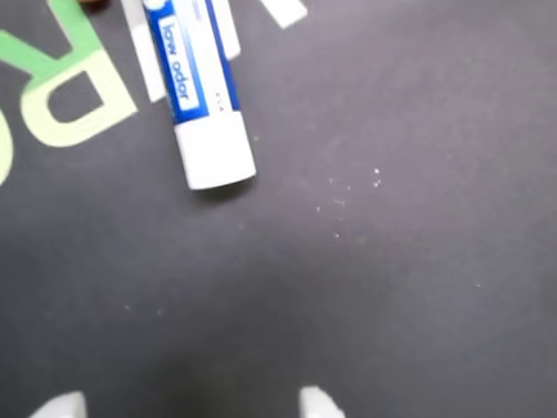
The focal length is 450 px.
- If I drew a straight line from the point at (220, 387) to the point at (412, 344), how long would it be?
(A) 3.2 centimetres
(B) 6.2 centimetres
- (B) 6.2 centimetres
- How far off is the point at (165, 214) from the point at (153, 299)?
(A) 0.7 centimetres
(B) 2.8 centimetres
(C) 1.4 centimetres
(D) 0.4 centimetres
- (B) 2.8 centimetres
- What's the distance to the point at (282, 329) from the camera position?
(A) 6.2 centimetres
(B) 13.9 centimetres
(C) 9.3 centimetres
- (B) 13.9 centimetres
